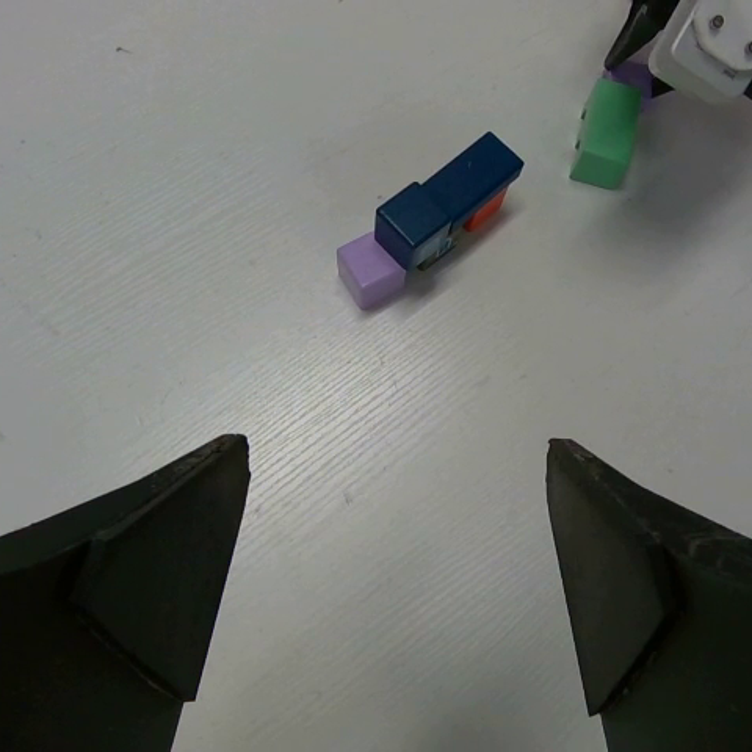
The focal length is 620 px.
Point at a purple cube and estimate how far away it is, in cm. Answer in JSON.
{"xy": [370, 273], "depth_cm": 34.2}
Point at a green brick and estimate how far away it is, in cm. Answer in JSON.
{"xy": [607, 140], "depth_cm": 38.1}
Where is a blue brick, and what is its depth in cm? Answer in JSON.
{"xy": [488, 165], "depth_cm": 34.6}
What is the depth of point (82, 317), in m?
0.35
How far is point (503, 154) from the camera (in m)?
0.35
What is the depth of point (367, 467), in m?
0.34
